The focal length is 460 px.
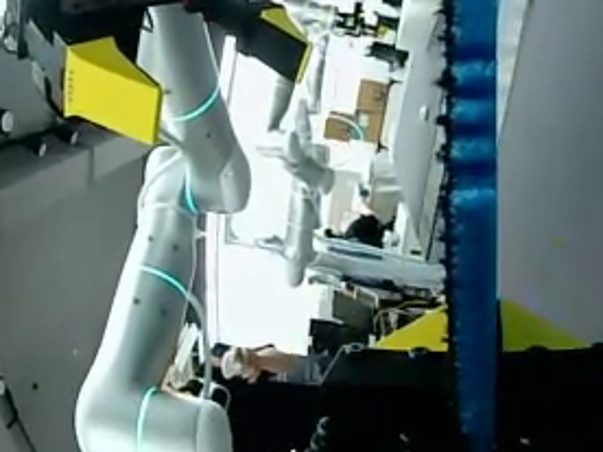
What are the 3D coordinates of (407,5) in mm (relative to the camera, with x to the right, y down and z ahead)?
(421, -954, 1795)

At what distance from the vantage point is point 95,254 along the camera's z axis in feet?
14.60

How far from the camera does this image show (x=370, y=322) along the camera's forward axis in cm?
247.0

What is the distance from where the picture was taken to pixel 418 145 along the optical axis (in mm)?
1708

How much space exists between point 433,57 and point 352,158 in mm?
2935

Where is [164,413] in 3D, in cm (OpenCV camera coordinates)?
(-17.1, 21.1, 48.1)

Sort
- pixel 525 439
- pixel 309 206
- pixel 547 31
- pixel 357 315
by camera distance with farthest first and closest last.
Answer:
pixel 357 315 > pixel 309 206 > pixel 547 31 > pixel 525 439

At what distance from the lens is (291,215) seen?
2027 mm

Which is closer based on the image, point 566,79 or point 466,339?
point 466,339

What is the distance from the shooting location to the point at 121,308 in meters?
0.51

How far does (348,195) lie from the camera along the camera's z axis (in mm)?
4747

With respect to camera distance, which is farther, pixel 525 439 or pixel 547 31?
pixel 547 31

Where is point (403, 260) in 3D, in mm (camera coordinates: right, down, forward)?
(501, 177, 2270)

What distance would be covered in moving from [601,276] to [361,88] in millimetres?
4197

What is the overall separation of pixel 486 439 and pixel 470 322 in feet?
0.09

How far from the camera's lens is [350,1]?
4.20 meters

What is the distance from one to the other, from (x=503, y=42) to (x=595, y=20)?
0.39 meters

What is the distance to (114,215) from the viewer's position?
188.48 inches

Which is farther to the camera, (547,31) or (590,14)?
(547,31)

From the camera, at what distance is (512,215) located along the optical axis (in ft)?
2.20

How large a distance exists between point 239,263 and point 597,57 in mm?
4996

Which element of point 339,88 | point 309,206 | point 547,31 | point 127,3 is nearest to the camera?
point 127,3

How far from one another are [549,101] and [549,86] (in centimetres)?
2.5
